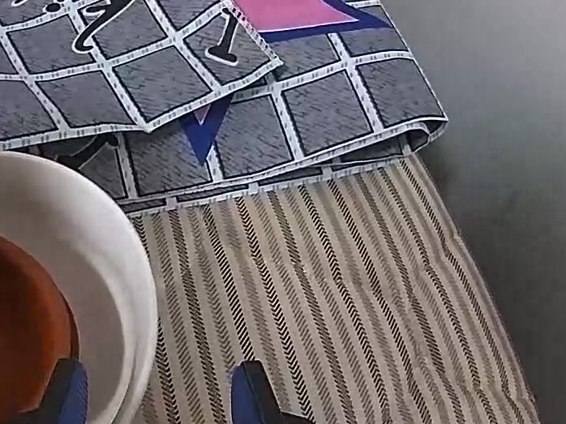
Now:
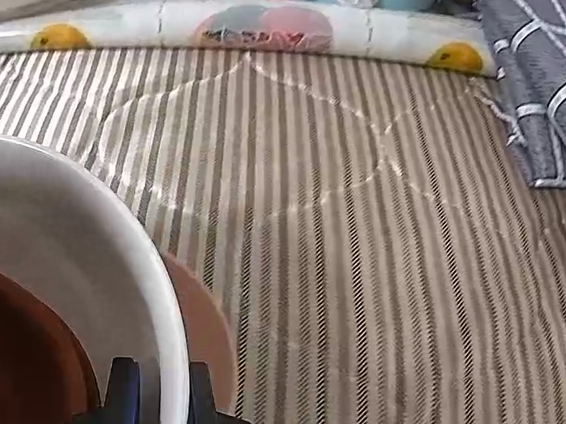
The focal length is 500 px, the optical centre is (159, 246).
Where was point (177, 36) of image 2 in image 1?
out of view
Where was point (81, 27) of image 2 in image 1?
out of view
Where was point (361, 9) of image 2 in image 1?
out of view
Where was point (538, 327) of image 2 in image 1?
out of view
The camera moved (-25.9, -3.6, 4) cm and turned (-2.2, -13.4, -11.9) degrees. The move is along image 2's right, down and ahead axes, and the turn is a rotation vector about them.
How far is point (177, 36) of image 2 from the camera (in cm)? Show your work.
In image 1: out of view, so can't triangulate
Estimated depth ~ 27.4 cm
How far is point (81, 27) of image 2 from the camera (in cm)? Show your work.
In image 1: out of view, so can't triangulate
Estimated depth ~ 27.9 cm
